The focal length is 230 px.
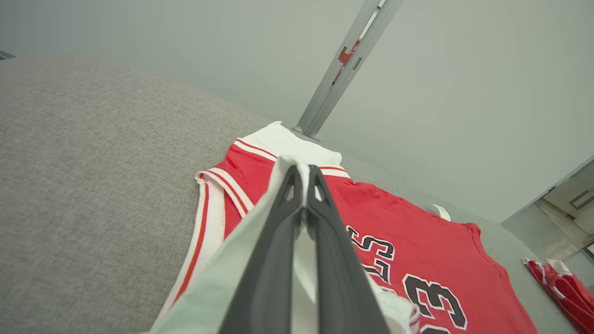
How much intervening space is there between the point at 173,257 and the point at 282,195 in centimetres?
11.4

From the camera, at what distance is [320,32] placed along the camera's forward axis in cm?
56.6

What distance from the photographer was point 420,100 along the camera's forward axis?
665 millimetres

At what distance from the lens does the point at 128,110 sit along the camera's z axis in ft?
0.778

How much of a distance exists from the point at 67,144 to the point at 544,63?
3.341 feet

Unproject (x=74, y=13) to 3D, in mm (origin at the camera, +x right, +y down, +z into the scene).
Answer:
(-571, -372, 534)

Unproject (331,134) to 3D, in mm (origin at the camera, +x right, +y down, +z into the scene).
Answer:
(109, -79, 731)

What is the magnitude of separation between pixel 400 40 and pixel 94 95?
63.7 cm

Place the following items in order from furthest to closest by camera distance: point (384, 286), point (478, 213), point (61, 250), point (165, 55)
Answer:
point (478, 213) > point (165, 55) > point (384, 286) > point (61, 250)

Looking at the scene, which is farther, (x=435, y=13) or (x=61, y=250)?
(x=435, y=13)

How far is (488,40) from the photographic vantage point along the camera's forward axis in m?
0.572

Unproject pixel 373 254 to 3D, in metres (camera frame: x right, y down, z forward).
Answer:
(0.078, 0.099, 0.233)

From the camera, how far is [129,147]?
0.656 ft

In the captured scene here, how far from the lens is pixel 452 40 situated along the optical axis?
1.879 feet

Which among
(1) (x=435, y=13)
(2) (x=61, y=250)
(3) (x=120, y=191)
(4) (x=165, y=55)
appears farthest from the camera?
(4) (x=165, y=55)

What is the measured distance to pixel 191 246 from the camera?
0.521 ft

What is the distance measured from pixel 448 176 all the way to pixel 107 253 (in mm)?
963

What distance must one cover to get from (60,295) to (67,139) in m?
0.130

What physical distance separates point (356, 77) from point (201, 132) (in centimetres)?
49.9

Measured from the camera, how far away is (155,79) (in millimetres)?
319

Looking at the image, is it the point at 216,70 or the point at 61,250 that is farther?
the point at 216,70

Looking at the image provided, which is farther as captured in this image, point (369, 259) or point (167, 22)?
point (167, 22)

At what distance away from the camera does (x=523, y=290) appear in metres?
0.338
